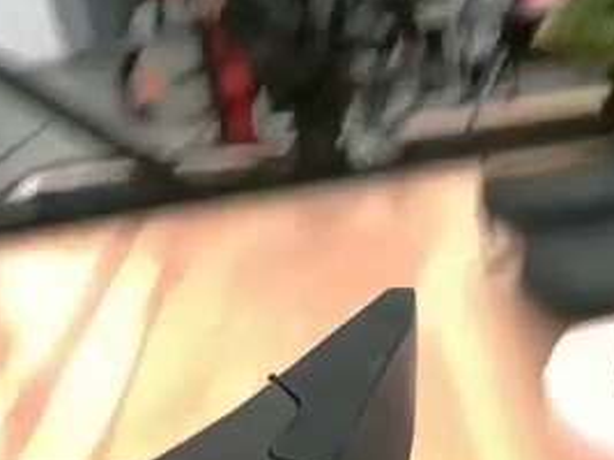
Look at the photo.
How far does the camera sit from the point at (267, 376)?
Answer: 18.0 in
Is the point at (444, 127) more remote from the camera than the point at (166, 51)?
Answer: no
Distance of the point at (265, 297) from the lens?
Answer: 21.7 in
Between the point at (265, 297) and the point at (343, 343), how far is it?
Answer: 18.4 in
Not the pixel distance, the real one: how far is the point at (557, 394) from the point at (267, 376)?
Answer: 8.7 in
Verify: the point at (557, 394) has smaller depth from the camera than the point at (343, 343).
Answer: no
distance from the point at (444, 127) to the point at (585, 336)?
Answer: 21.4 in
